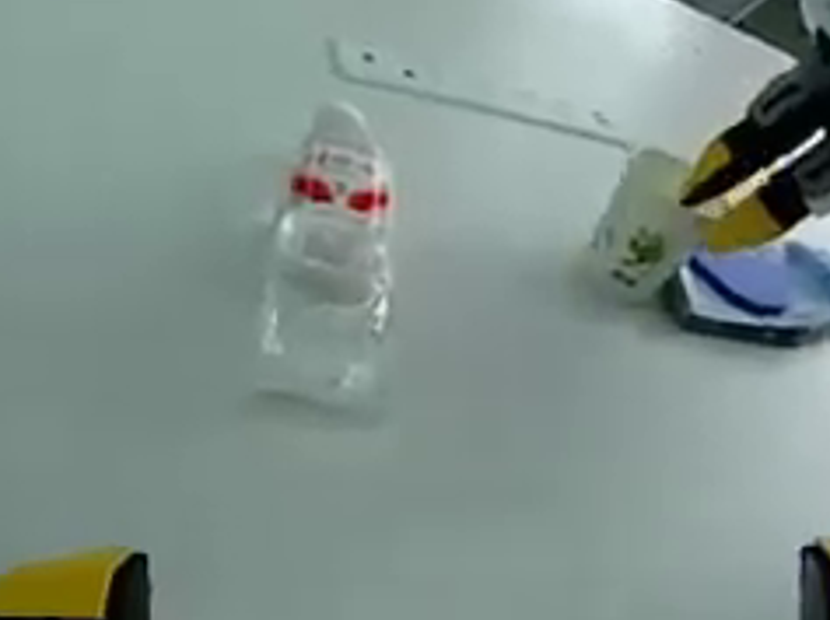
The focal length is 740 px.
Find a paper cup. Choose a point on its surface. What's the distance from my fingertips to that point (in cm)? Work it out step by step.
Where the fingertips would meet: at (460, 518), depth ≈ 12.4 cm
Paper cup: at (646, 236), depth ≈ 44.0 cm
Ahead = object depth − fingertip depth = 44.0 − 12.4 = 31.6 cm
Right of the fingertips ≈ 10.6 cm
Down from the fingertips ≈ -4.9 cm
Total distance = √(ahead² + right² + down²) = √(31.6² + 10.6² + (-4.9)²) = 33.7 cm
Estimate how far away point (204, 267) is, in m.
0.331
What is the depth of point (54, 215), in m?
0.307
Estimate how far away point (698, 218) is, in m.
0.425
